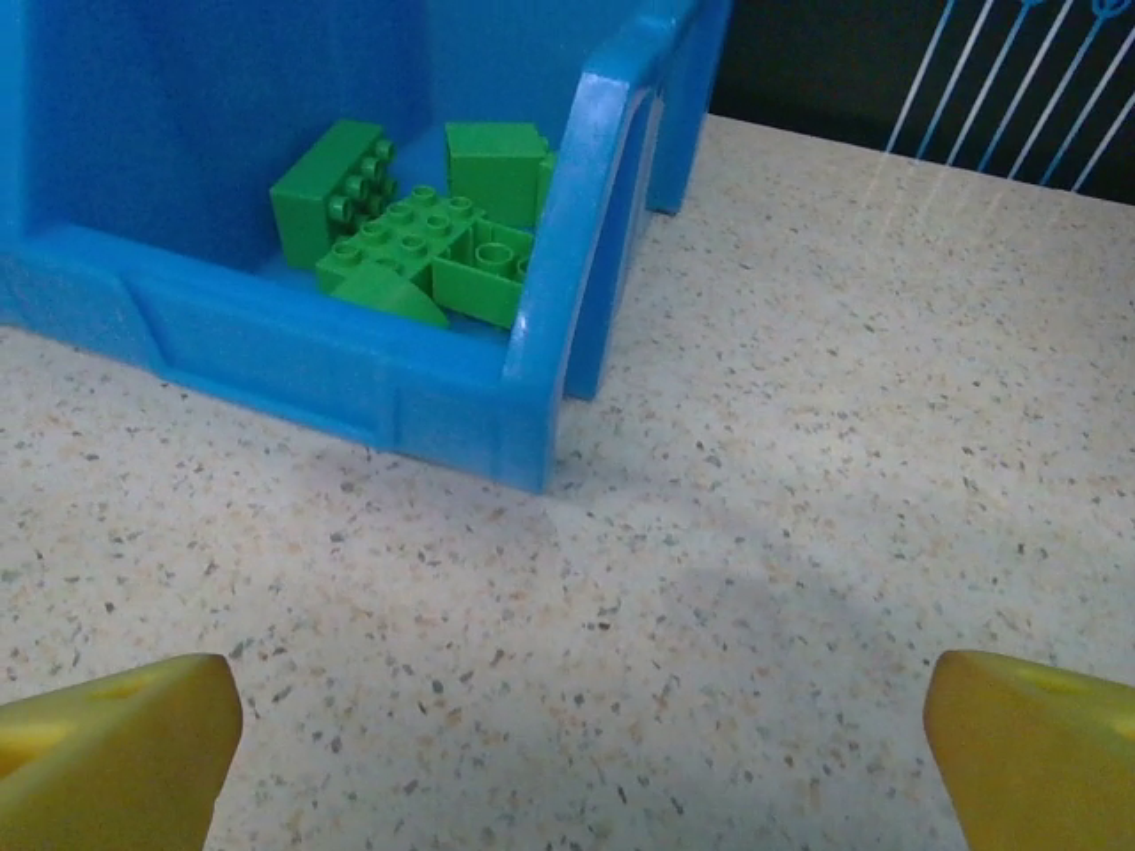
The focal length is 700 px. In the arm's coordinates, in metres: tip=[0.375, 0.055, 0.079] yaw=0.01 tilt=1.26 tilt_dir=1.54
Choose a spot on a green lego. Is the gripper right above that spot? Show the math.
Green lego: pixel (337, 187)
Spot straight below the gripper: (540, 841)
Gap right in the image ~ -0.083 m
Gap up in the image ~ 0.198 m
Image right, in the arm's axes = (cos(yaw), sin(yaw)) = (cos(0.01), sin(0.01)) = (1.000, 0.010)
Image up, in the arm's axes = (-sin(yaw), cos(yaw)) = (-0.010, 1.000)
Move = gap right * image right + gap up * image up = -0.083 * (1.000, 0.010) + 0.198 * (-0.010, 1.000) = (-0.085, 0.197) m
Target = tip + move = (0.375, 0.055) + (-0.085, 0.197) = (0.290, 0.252) m
Distance to move = sqrt((-0.085)**2 + 0.197**2) = 0.215 m
Lined up (within 0.02 m)? 0.215 >= 0.02, so no
